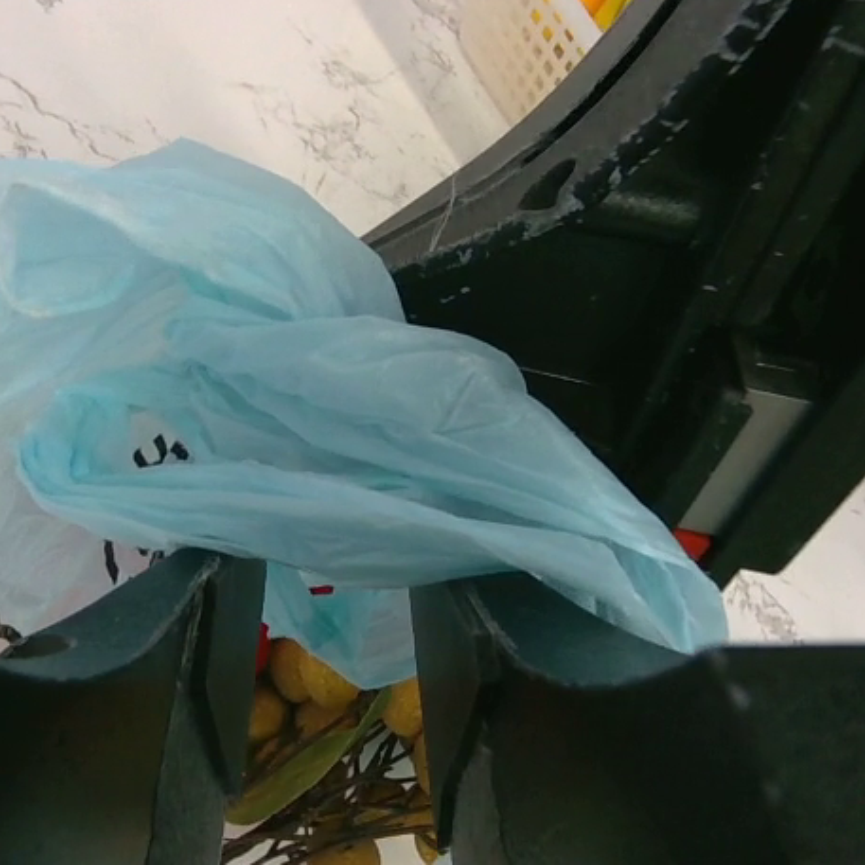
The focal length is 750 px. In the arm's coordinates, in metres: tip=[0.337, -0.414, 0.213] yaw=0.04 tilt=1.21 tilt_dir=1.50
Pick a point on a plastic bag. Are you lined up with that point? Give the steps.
Plastic bag: at (214, 373)
Where the gripper would land if lowered vertically: (333, 505)
Offset right in the image ≈ -0.028 m
Offset up in the image ≈ 0.015 m
Image right, in the arm's axes = (cos(yaw), sin(yaw)) = (cos(0.04), sin(0.04)) = (0.999, 0.040)
Image up, in the arm's axes = (-sin(yaw), cos(yaw)) = (-0.040, 0.999)
Move = offset right * image right + offset up * image up = -0.028 * (0.999, 0.040) + 0.015 * (-0.040, 0.999) = (-0.029, 0.014) m
New position = tip + move = (0.337, -0.414) + (-0.029, 0.014) = (0.308, -0.400) m
Length of the move = sqrt((-0.029)^2 + 0.014^2) = 0.032 m
Lined up (within 0.02 m)? 0.032 >= 0.02, so no
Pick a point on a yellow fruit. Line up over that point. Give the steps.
Yellow fruit: at (290, 689)
Where the gripper would land if lowered vertically: (333, 505)
Offset right in the image ≈ 0.022 m (measured in the arm's xy plane; from this camera angle, the point appears left of the landing spot)
Offset up in the image ≈ -0.040 m
Image right, in the arm's axes = (cos(yaw), sin(yaw)) = (cos(0.04), sin(0.04)) = (0.999, 0.040)
Image up, in the arm's axes = (-sin(yaw), cos(yaw)) = (-0.040, 0.999)
Move = offset right * image right + offset up * image up = 0.022 * (0.999, 0.040) + (-0.040) * (-0.040, 0.999) = (0.024, -0.039) m
New position = tip + move = (0.337, -0.414) + (0.024, -0.039) = (0.361, -0.453) m
Length of the move = sqrt(0.024^2 + (-0.039)^2) = 0.046 m
Lined up to begin with (within 0.02 m)? 0.046 >= 0.02, so no
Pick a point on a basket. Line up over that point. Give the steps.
Basket: at (527, 27)
Where the gripper would land if lowered vertically: (333, 505)
Offset right in the image ≈ 0.133 m
Offset up in the image ≈ 0.272 m
Image right, in the arm's axes = (cos(yaw), sin(yaw)) = (cos(0.04), sin(0.04)) = (0.999, 0.040)
Image up, in the arm's axes = (-sin(yaw), cos(yaw)) = (-0.040, 0.999)
Move = offset right * image right + offset up * image up = 0.133 * (0.999, 0.040) + 0.272 * (-0.040, 0.999) = (0.122, 0.277) m
New position = tip + move = (0.337, -0.414) + (0.122, 0.277) = (0.459, -0.137) m
Length of the move = sqrt(0.122^2 + 0.277^2) = 0.303 m
Lined up to begin with (within 0.02 m)? 0.303 >= 0.02, so no
